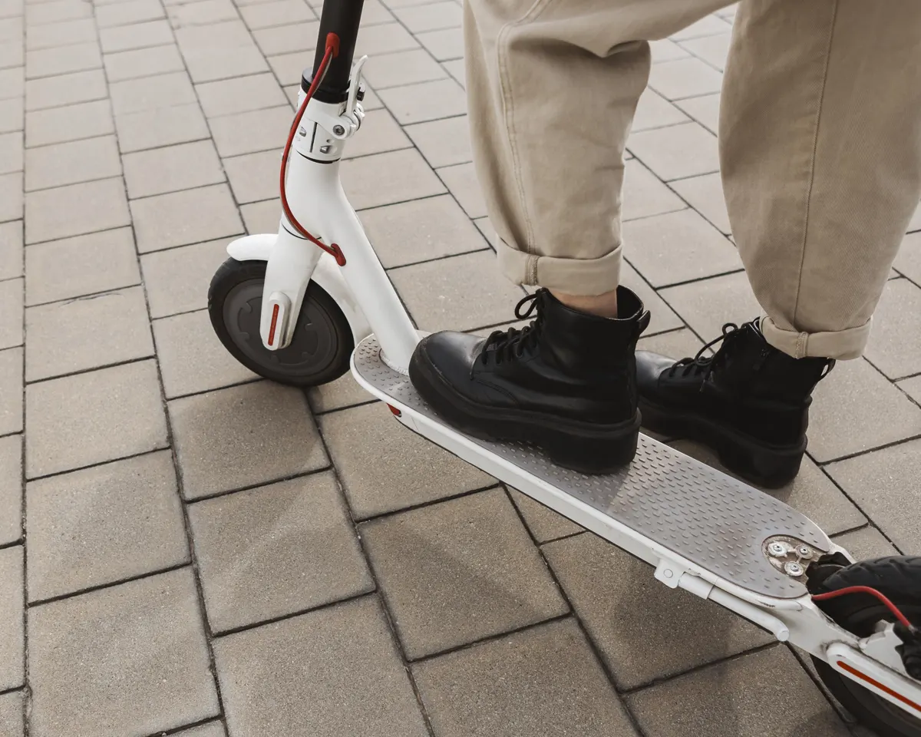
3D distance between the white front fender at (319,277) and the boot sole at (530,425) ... 0.3 m
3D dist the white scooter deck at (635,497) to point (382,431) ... 0.4 m
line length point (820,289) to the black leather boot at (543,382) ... 0.3 m
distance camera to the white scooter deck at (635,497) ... 1.5 m
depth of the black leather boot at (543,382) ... 1.4 m
